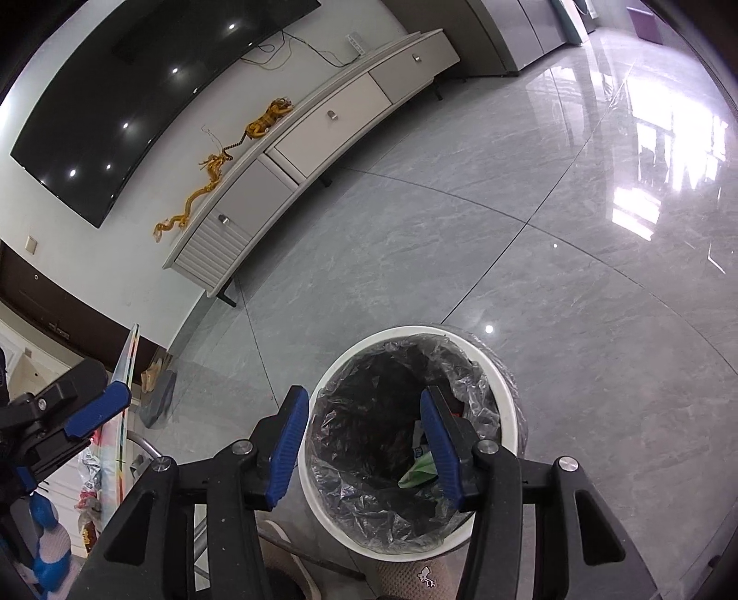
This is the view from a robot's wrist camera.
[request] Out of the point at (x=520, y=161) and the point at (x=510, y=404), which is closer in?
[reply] point at (x=510, y=404)
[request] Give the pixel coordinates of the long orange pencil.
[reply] not in this picture
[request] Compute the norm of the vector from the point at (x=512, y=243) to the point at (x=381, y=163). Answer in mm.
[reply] 786
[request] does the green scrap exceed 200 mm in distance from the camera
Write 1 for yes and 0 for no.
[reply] 1
